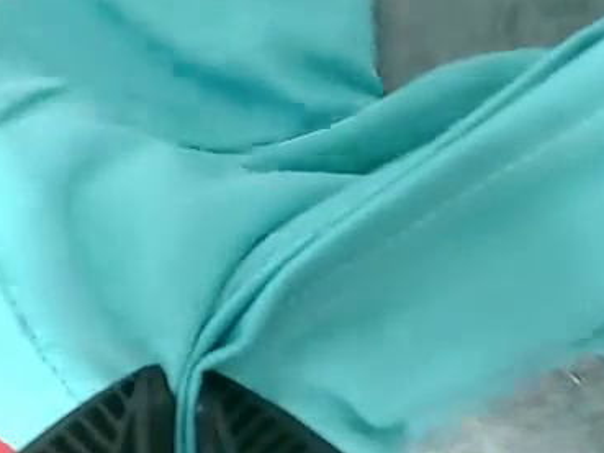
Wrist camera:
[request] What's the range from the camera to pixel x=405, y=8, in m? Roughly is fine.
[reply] ~0.23m
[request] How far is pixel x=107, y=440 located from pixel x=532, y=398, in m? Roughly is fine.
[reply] ~0.17m
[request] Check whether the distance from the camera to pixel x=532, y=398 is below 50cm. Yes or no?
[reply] yes
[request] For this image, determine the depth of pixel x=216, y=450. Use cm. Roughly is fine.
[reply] ~12cm
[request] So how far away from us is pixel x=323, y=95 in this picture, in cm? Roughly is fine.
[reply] ~21cm
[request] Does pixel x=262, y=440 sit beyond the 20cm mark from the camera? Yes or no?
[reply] no
